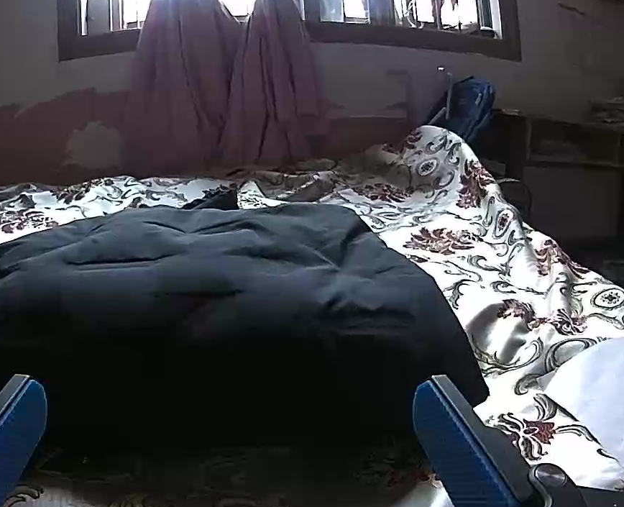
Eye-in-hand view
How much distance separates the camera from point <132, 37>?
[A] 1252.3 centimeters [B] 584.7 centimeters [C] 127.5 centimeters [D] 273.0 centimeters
[C] 127.5 centimeters
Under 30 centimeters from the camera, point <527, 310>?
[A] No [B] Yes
[A] No
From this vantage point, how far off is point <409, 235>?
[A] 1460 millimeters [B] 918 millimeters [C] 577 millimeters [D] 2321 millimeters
[B] 918 millimeters
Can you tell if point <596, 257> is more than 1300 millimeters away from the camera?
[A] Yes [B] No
[A] Yes
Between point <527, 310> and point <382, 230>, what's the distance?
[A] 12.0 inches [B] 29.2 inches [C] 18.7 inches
[C] 18.7 inches
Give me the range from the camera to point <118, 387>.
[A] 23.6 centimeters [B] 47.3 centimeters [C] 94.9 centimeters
[A] 23.6 centimeters
